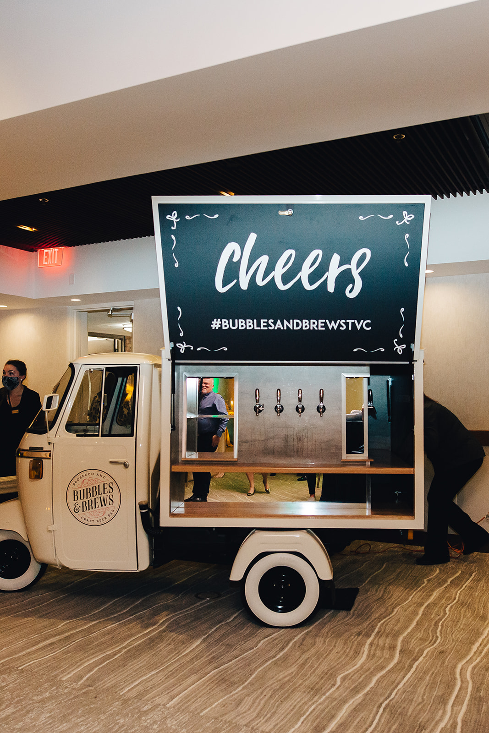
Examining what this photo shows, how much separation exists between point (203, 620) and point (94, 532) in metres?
0.98

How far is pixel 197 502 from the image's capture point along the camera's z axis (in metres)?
4.20

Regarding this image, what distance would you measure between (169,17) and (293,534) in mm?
3154

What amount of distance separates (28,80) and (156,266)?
13.9 feet

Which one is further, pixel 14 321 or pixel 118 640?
pixel 14 321

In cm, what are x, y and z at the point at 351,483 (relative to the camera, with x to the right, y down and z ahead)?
(80, 88, 416)

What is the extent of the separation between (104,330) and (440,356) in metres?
5.59

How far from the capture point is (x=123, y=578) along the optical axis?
4.76 meters

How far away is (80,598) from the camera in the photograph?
426 centimetres

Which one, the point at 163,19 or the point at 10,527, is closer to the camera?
the point at 163,19

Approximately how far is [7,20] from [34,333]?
6.06m

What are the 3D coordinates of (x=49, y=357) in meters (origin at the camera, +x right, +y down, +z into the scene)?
(-3.04, -0.14, 8.67)

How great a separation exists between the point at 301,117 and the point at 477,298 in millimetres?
3582

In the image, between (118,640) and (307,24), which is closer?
(307,24)

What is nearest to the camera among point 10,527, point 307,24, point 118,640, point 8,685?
point 307,24

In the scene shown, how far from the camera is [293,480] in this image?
4012 mm

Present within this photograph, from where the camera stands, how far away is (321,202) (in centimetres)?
353

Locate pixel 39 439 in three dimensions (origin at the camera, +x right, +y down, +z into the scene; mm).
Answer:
(-1517, 538, 4121)

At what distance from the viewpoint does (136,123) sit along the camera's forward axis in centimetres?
327

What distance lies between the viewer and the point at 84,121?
326cm

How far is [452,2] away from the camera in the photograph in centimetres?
229

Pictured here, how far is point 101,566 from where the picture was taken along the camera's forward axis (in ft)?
13.0

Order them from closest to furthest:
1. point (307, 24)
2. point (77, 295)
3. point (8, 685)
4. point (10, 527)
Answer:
point (307, 24)
point (8, 685)
point (10, 527)
point (77, 295)
